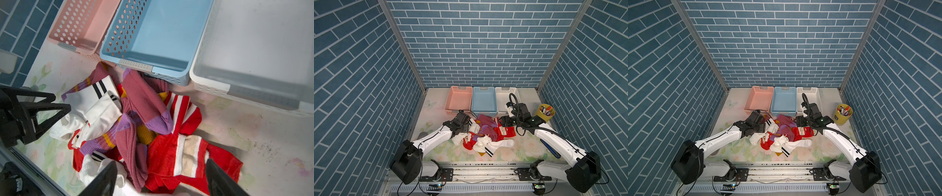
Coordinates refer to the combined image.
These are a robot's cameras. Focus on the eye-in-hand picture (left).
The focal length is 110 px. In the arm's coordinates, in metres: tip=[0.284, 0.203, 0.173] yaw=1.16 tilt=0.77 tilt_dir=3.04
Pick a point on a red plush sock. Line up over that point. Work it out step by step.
Red plush sock: at (163, 153)
Spot straight below the gripper: (178, 146)
Error right in the image ≈ -0.032 m
Error up in the image ≈ -0.013 m
Image right, in the arm's axes = (cos(yaw), sin(yaw)) = (cos(1.16), sin(1.16)) = (0.399, 0.917)
Image up, in the arm's axes = (-sin(yaw), cos(yaw)) = (-0.917, 0.399)
Move = error right × image right + error up × image up = -0.032 × (0.399, 0.917) + (-0.013) × (-0.917, 0.399) = (-0.001, -0.035) m
Goal = tip + move = (0.284, 0.203) + (-0.001, -0.035) = (0.283, 0.168) m
Length of the move = √((-0.001)² + (-0.035)²) = 0.035 m
Lined up to begin with (within 0.02 m)? 0.035 ≥ 0.02, so no
